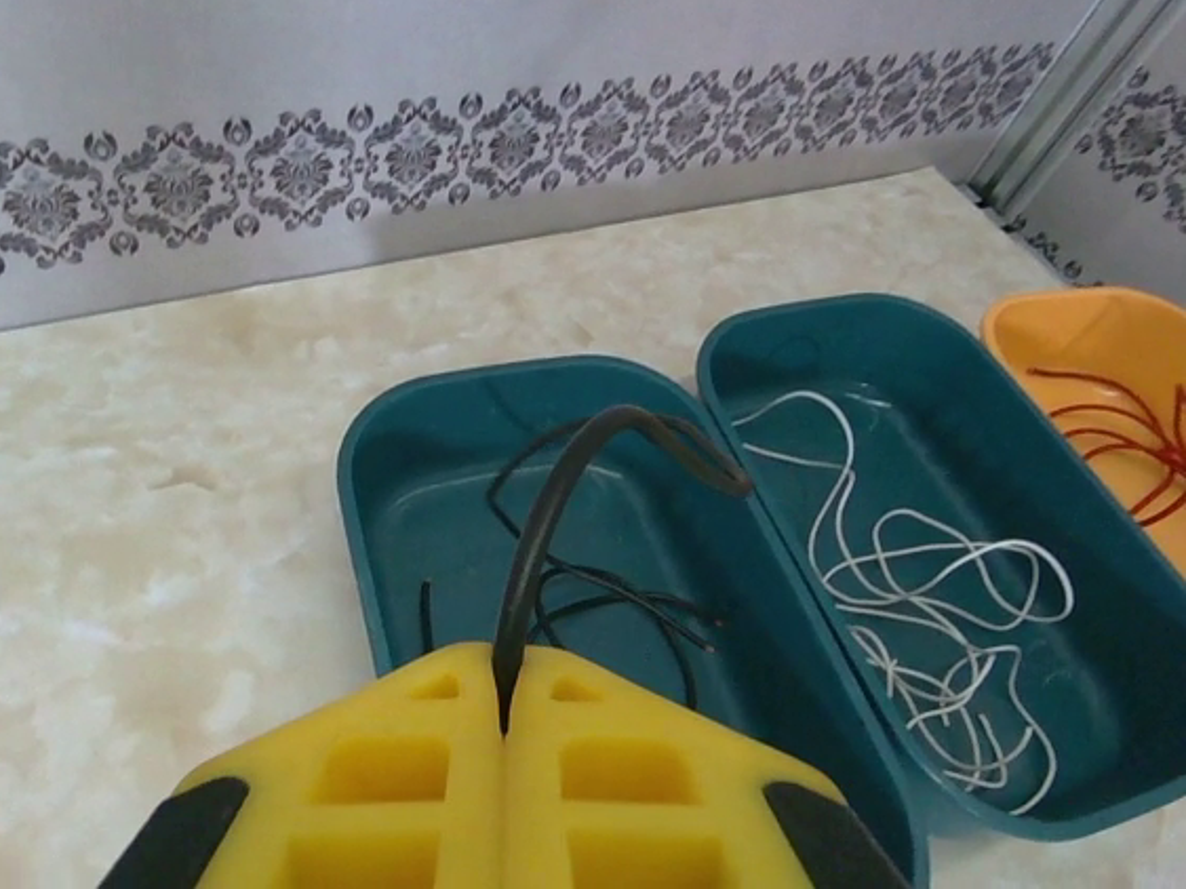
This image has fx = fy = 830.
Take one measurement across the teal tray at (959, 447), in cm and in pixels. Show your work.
True span ≈ 24.5 cm
Edge pixels: (843, 298), (1114, 822)
Span in the image = √((1114 - 843)² + (822 - 298)²) = 590 px
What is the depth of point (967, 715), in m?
0.357
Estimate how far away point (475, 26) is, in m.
0.395
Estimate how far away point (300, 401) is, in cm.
41.4
